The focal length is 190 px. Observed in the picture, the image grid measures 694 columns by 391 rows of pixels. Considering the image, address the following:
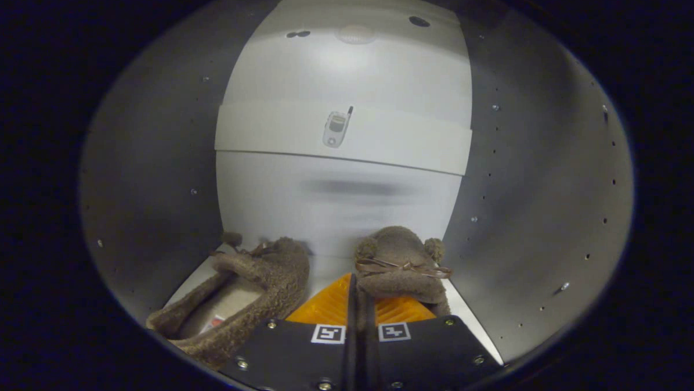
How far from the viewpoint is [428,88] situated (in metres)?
0.190

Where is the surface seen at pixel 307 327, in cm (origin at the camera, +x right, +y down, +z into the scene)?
(-1.9, 6.6, 6.3)

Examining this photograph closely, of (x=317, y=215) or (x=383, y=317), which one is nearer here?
(x=383, y=317)

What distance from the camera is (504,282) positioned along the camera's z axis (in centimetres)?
11.1

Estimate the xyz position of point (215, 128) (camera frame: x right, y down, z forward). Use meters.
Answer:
(-0.180, -0.104, 0.197)

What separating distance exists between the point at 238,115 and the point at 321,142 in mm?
121

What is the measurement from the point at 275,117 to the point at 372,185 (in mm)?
152

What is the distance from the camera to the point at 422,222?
0.242 metres

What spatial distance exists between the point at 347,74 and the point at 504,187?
0.228 m

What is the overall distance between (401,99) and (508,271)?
242mm

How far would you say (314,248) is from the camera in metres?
0.256

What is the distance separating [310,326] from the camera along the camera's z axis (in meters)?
0.063

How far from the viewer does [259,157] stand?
8.43 inches

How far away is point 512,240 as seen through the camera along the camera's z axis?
0.388 feet

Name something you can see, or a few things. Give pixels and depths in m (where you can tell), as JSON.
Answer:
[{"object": "thin ribbon bow", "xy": [401, 266]}, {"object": "shoe cabinet", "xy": [525, 174]}, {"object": "white shelf", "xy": [275, 133], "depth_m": 0.206}, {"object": "white back panel", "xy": [345, 208], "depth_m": 0.236}]

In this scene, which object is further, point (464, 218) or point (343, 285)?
point (464, 218)

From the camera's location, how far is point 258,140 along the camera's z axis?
0.681 ft

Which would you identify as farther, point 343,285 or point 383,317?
point 343,285
